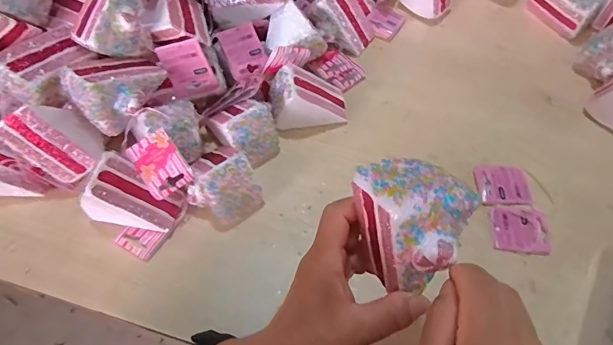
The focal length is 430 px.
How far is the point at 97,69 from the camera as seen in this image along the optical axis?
40.2 centimetres

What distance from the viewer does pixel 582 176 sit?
48.3 cm

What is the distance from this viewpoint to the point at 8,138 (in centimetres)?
38.4

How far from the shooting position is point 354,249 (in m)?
0.314

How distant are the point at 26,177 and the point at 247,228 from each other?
222 millimetres

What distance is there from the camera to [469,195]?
253mm

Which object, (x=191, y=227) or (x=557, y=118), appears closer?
(x=191, y=227)

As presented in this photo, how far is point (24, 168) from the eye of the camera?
0.431 metres

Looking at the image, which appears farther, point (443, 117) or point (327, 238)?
point (443, 117)

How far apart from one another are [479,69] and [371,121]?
0.176m

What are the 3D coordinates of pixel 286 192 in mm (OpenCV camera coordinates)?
(-21, 21, 461)

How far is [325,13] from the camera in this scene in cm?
52.9

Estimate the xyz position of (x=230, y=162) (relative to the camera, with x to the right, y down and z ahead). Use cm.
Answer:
(-7.1, -1.0, 40.9)

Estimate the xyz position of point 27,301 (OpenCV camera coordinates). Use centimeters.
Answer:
(-60.8, 28.1, 97.1)

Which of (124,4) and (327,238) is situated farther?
(124,4)

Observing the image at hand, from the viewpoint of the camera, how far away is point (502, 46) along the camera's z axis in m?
0.586

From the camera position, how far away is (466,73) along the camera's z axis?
0.561m

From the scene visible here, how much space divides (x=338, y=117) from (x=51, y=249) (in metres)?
0.327

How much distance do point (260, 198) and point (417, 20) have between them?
351 millimetres

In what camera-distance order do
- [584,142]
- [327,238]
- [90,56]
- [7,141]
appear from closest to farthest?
[327,238]
[7,141]
[90,56]
[584,142]

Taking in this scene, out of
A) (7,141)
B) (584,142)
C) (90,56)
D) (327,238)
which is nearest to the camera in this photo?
(327,238)

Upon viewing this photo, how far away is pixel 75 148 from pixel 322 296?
11.19 inches

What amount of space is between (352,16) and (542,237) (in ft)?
1.125
